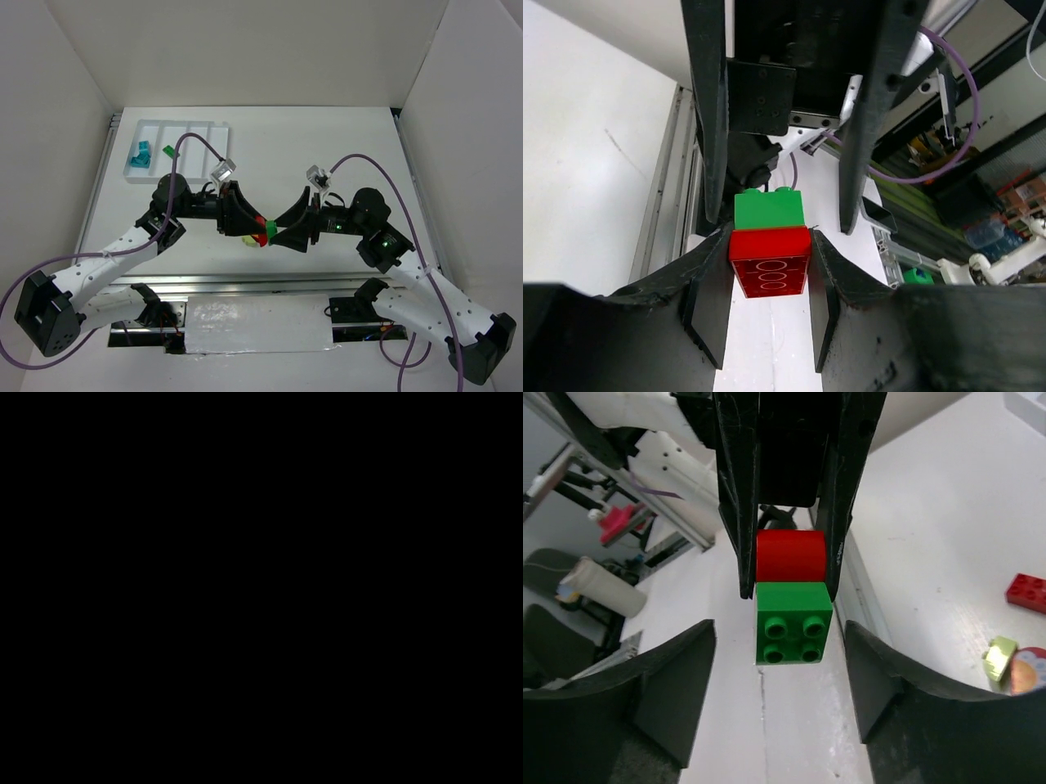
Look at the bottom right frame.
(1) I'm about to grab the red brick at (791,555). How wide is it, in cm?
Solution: 3.1
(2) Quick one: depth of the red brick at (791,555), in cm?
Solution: 14.4
